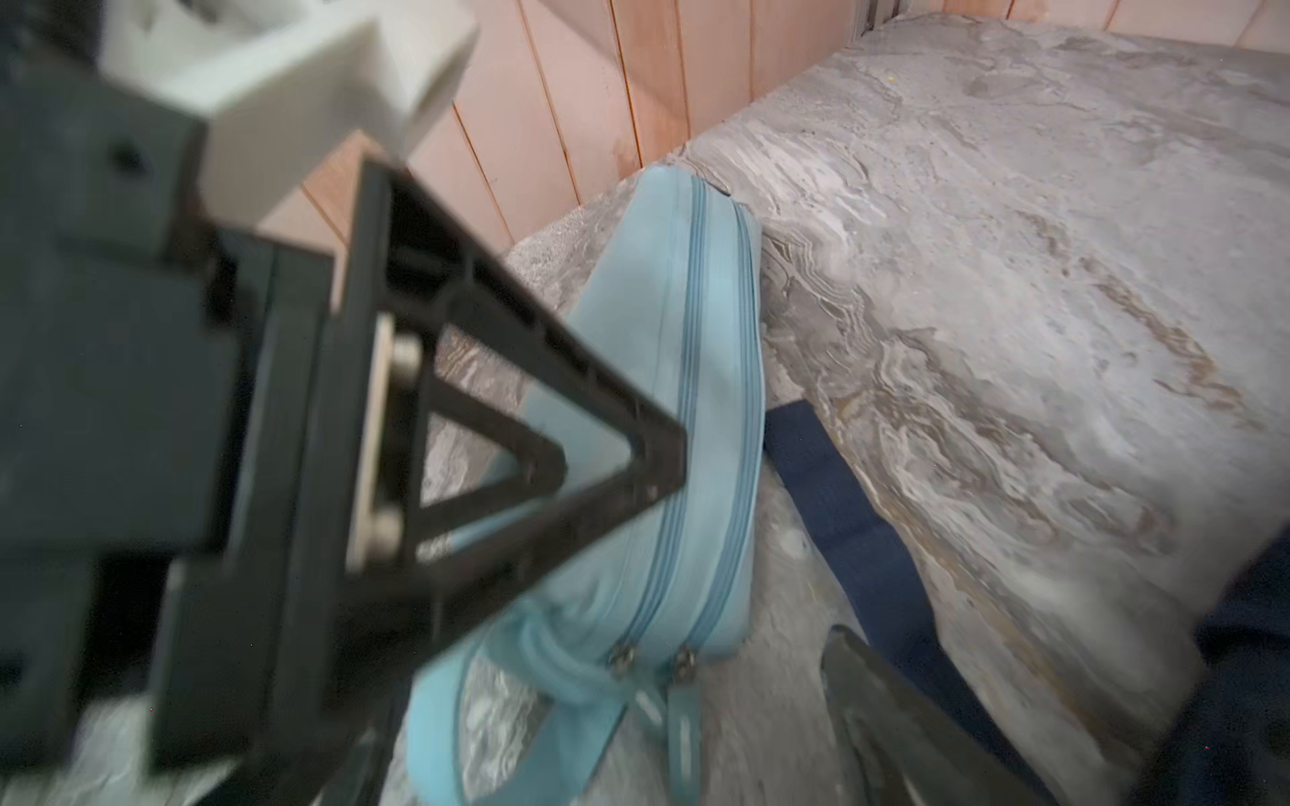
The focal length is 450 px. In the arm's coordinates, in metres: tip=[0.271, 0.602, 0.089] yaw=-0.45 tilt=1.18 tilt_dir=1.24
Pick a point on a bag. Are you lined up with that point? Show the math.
Bag: at (638, 611)
Spot straight below the gripper: (651, 688)
Gap right in the picture: about 0.001 m
Gap up in the picture: about 0.015 m
Picture right, in the arm's axes = (cos(yaw), sin(yaw)) = (cos(-0.45), sin(-0.45)) = (0.900, -0.435)
Picture up, in the arm's axes = (-sin(yaw), cos(yaw)) = (0.435, 0.900)
Move = gap right * picture right + gap up * picture up = 0.001 * (0.900, -0.435) + 0.015 * (0.435, 0.900) = (0.007, 0.013) m
New position = tip + move = (0.271, 0.602) + (0.007, 0.013) = (0.278, 0.615) m
Length of the move = sqrt(0.007^2 + 0.013^2) = 0.015 m
Lined up (within 0.02 m)? 0.015 < 0.02, so yes
